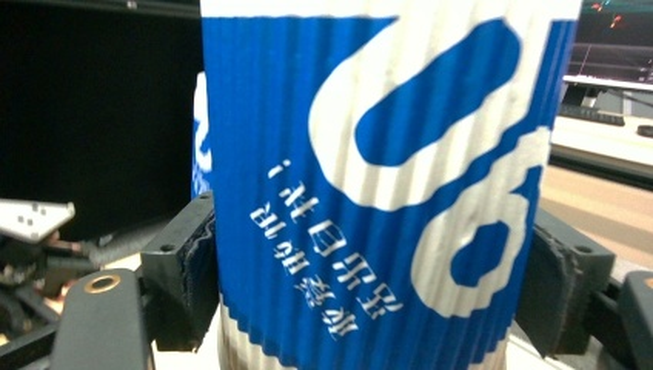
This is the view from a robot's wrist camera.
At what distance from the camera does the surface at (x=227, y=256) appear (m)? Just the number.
0.062
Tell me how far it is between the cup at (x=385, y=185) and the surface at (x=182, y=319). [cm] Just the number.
5.0
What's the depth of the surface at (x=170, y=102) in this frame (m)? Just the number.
1.273
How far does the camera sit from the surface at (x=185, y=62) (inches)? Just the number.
49.3
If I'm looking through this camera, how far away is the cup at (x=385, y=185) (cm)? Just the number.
4.6
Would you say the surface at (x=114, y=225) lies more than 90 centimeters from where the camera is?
Yes
